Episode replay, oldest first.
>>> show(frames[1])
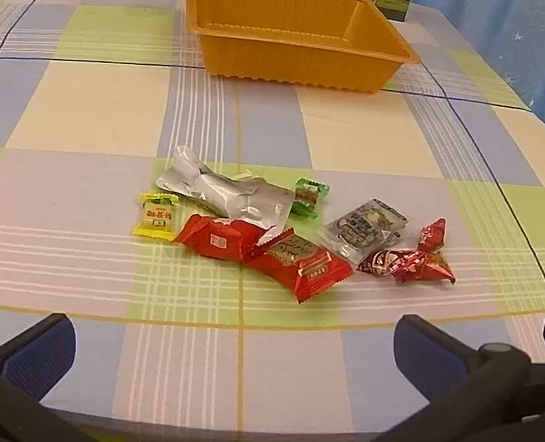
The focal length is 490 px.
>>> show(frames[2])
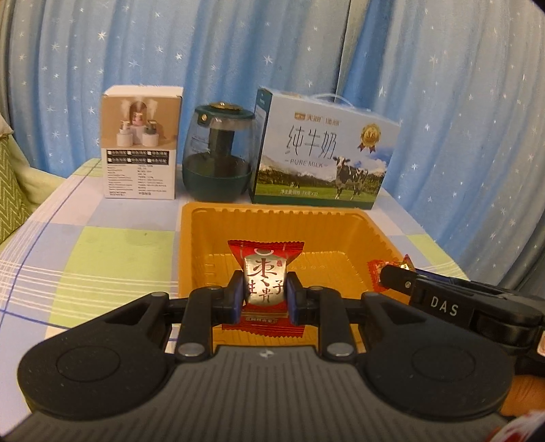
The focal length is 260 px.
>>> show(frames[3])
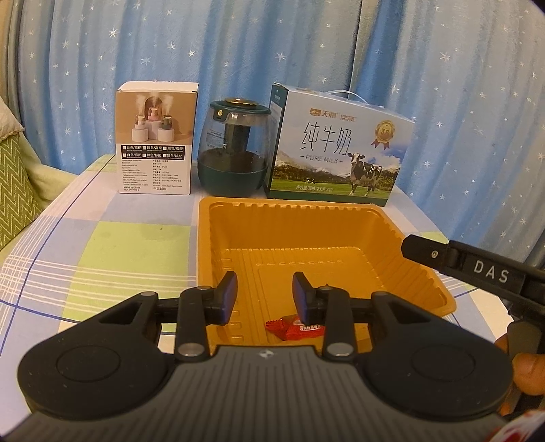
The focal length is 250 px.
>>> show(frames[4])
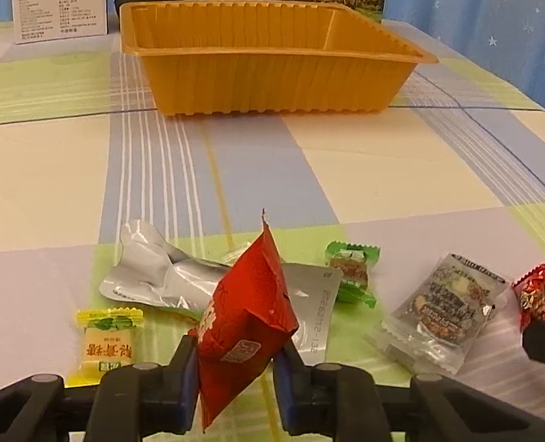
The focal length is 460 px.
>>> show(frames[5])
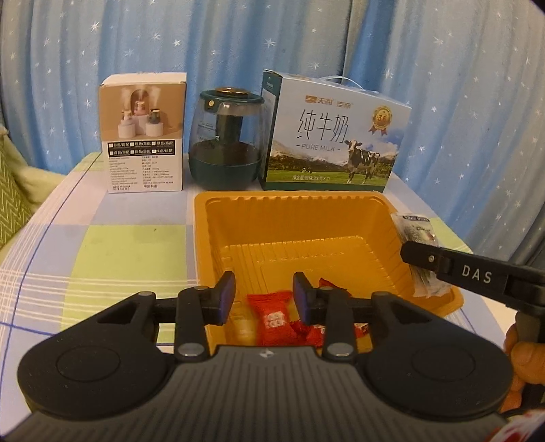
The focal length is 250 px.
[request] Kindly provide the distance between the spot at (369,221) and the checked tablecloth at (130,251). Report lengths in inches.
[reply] 13.3 inches.
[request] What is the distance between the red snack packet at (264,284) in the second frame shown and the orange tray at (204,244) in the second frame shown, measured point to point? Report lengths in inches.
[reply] 8.0 inches.
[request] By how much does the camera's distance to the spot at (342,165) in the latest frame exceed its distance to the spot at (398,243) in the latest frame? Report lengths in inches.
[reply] 5.6 inches.
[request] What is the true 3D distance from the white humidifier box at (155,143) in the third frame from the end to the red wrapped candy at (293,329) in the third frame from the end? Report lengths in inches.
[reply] 13.3 inches.
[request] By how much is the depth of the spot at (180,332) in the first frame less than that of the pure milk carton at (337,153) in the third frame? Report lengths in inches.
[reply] 4.8 inches.
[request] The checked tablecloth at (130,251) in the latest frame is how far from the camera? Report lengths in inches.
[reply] 11.2 inches.
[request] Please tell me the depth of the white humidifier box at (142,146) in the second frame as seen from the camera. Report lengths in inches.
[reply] 14.0 inches.
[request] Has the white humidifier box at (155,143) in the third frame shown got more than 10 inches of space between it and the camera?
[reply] Yep.
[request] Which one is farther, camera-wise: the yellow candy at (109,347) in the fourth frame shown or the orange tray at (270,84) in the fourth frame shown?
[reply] The orange tray.
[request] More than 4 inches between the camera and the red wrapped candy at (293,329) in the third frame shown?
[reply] Yep.
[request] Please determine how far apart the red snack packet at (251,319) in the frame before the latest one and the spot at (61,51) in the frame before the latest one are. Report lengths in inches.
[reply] 20.5 inches.
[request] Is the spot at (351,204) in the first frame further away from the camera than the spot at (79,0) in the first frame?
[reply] Nope.
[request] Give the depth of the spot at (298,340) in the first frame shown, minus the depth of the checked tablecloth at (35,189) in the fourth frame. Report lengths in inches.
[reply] 1.7 inches.
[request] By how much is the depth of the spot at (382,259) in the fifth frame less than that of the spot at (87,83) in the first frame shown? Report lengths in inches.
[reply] 6.6 inches.
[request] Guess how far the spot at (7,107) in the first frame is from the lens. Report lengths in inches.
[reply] 17.6 inches.
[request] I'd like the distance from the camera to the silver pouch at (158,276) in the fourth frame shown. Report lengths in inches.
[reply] 8.4 inches.
